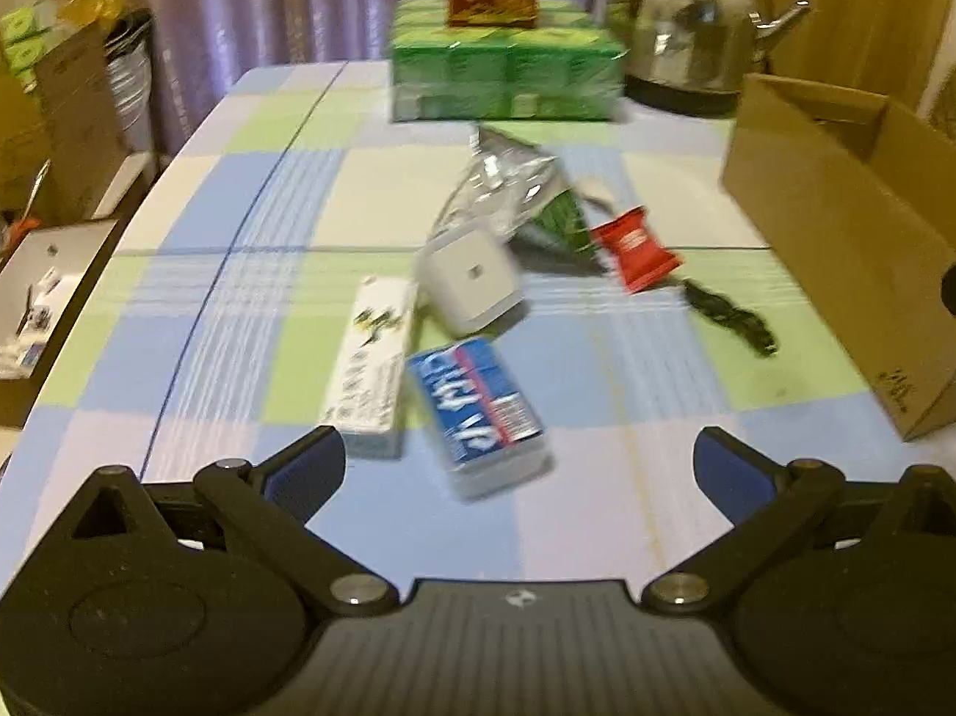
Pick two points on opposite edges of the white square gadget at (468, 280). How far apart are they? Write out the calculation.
Physical size: about 6.5 cm
Edges: (445, 233), (490, 324)
Size in pixels = sqrt((490 - 445)^2 + (324 - 233)^2) = 102 px
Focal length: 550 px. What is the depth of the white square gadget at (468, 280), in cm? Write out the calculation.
Distance from the camera = focal length * physical size / size in pixels = 550 * 6.5 / 102 = 35.0 cm
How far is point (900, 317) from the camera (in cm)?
31.0
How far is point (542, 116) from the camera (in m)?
0.61
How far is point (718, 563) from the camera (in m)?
0.07
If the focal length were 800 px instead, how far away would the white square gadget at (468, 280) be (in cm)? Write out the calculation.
Distance from the camera = focal length * physical size / size in pixels = 800 * 6.5 / 102 = 51.0 cm
